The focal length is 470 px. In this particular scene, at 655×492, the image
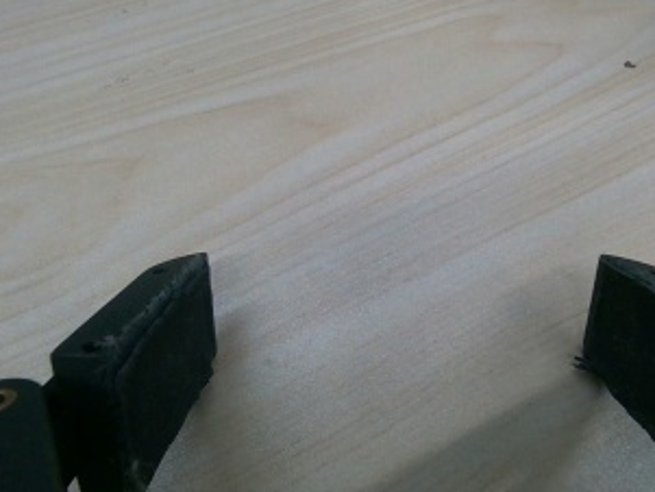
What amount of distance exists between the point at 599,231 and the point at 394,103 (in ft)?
0.218

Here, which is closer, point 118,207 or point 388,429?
point 388,429

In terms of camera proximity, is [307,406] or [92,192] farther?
[92,192]

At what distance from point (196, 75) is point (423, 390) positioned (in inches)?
4.48

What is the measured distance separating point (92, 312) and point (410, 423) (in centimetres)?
7.6

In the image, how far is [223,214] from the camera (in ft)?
0.403

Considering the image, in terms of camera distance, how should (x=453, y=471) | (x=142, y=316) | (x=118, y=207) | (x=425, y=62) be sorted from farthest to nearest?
(x=425, y=62) → (x=118, y=207) → (x=453, y=471) → (x=142, y=316)

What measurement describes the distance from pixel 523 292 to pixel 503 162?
0.126 feet

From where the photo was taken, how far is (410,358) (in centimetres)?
10.2

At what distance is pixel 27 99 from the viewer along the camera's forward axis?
0.481 feet

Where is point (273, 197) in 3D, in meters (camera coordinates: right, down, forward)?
(-0.014, -0.013, 0.125)

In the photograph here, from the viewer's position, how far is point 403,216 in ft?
0.393

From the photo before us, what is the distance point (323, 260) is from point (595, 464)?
72mm

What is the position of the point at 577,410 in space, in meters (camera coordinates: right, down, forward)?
(0.053, 0.035, 0.095)

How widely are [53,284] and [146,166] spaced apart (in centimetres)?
3.8

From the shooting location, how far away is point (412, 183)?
0.409 ft

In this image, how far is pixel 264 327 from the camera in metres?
0.108

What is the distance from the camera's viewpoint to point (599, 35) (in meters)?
0.148

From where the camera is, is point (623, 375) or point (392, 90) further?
point (392, 90)

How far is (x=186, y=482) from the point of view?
94 millimetres

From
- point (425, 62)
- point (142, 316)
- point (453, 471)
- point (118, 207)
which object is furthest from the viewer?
point (425, 62)

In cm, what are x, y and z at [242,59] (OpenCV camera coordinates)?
(-2.6, -5.8, 15.0)

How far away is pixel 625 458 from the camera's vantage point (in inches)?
3.55
